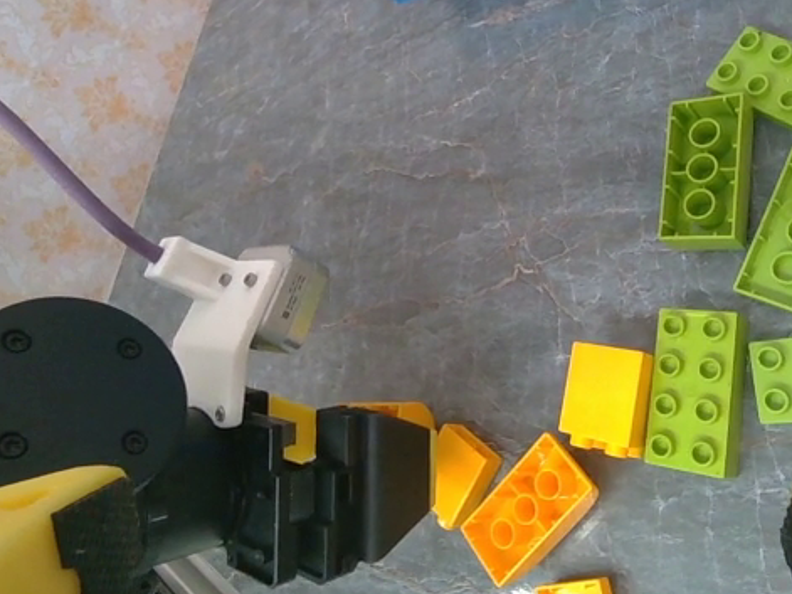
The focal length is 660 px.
Along the camera's left-right direction, which way would the green bricks at [703, 170] have to move to get farther from the orange bricks at [543, 510]: left or right? right
If this photo were flipped vertically, which side would the green bricks at [703, 170] be on, right or left? right
If the robot must leave behind whichever item appears nearer the top of the photo, which of the green bricks at [703, 170] or the orange bricks at [543, 510] does it take? the orange bricks
